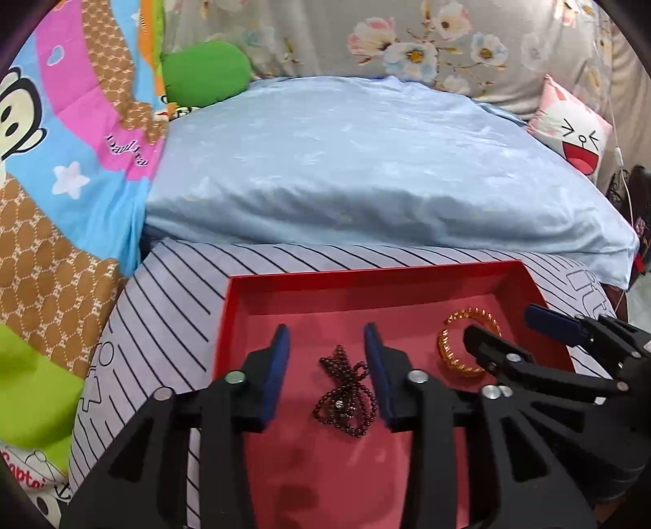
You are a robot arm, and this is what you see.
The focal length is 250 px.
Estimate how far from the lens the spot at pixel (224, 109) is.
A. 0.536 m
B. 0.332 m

A

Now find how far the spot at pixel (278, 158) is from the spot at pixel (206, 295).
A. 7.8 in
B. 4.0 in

A

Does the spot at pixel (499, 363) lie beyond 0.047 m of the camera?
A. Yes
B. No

A

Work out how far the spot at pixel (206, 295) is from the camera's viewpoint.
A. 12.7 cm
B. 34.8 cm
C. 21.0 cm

C

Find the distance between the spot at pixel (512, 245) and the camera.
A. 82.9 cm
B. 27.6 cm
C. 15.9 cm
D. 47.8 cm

B

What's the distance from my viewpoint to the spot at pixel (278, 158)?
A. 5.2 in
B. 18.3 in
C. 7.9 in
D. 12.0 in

D

